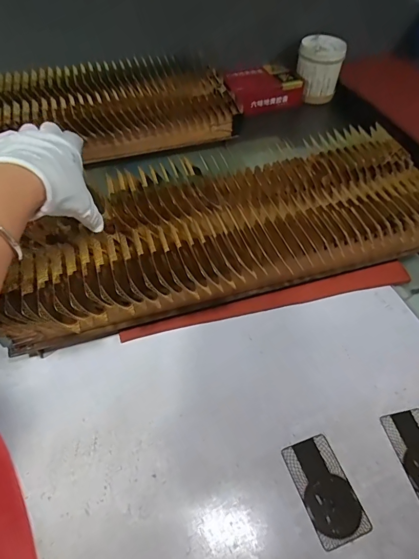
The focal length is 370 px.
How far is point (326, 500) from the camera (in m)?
0.341
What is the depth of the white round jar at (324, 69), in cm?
79.9
